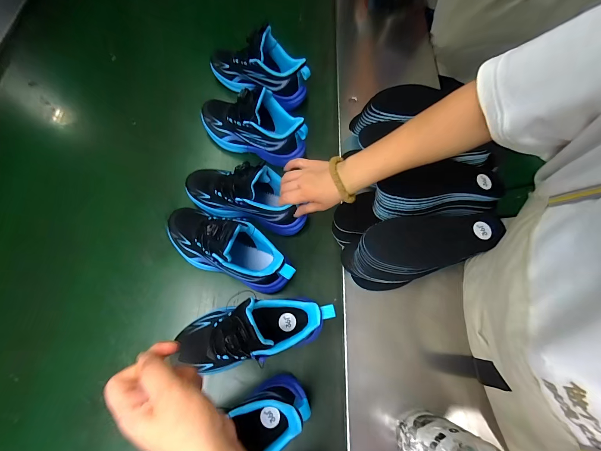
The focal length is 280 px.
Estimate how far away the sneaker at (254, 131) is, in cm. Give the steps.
Opposite edges: (201, 106), (306, 138)
Physical span parallel to the image plane ~ 20.8 cm
Apparent span = sqrt((306 - 201)**2 + (138 - 106)**2) = 110 px
Distance from the camera = focal length * physical span / apparent span = 280 * 20.8 / 110 = 52.9 cm
